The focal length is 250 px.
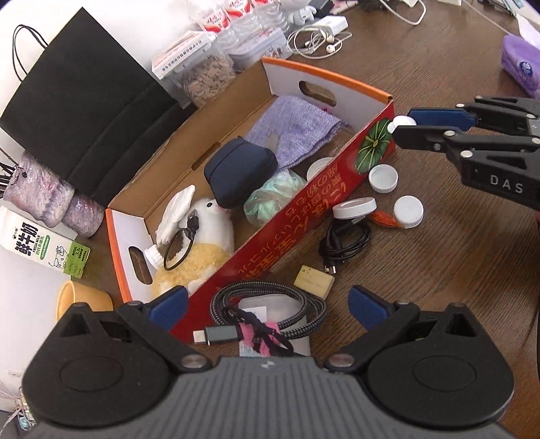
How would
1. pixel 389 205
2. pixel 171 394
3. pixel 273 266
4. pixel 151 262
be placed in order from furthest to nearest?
pixel 151 262, pixel 273 266, pixel 389 205, pixel 171 394

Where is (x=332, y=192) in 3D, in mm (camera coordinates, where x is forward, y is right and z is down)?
(221, 58, -30)

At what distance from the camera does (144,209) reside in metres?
0.372

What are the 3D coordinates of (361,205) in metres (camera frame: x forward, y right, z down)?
(0.202, 0.078, -0.017)

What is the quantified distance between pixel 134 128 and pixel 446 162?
18.85 inches

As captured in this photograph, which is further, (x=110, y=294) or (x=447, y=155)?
(x=110, y=294)

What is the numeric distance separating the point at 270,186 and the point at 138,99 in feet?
1.056

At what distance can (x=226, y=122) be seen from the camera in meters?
0.361

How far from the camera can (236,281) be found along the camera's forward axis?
0.724ft

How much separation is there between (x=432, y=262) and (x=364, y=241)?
6.8cm

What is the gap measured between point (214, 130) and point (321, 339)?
1.043ft

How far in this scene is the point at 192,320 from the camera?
22.1 centimetres

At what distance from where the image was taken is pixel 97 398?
3.6cm

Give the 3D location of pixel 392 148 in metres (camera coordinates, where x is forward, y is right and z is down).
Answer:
(0.240, 0.133, -0.084)

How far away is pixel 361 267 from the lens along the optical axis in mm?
216

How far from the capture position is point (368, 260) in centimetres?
21.5

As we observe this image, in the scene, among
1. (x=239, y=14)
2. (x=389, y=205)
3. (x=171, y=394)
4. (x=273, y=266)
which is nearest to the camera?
(x=171, y=394)

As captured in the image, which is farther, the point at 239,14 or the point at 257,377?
the point at 239,14

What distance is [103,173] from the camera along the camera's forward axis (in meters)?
0.404

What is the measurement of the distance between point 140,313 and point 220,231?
170 millimetres

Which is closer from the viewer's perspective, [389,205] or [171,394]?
[171,394]

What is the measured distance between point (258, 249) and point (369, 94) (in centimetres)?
18.2

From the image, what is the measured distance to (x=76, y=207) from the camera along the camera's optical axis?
414 mm
